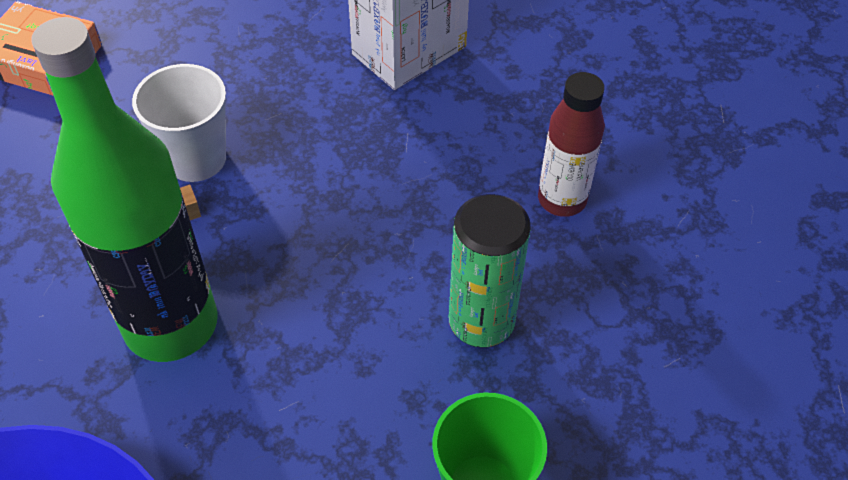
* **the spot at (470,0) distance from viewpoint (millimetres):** 1009
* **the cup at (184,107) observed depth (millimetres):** 868
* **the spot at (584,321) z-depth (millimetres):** 786
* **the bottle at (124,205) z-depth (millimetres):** 609
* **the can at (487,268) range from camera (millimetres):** 677
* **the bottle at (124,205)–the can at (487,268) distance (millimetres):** 243
